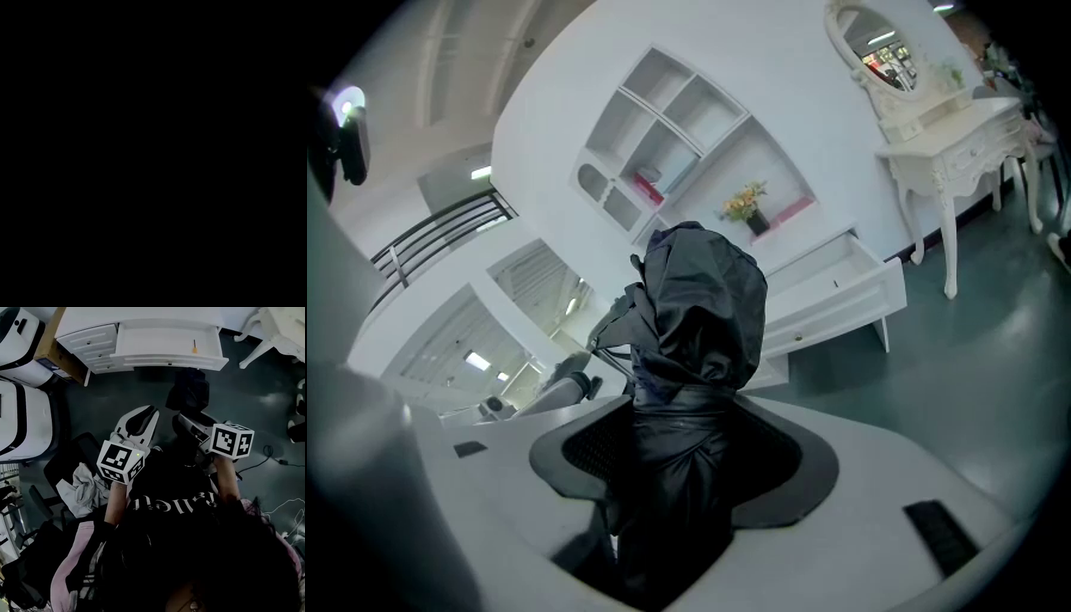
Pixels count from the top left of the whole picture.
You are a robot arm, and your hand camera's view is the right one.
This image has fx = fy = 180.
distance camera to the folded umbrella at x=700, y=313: 8.9 centimeters
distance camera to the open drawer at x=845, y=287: 32.5 centimeters
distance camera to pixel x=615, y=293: 185.2 centimeters
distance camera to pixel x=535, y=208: 144.0 centimeters
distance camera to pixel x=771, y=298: 69.7 centimeters
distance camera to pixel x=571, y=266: 181.3 centimeters
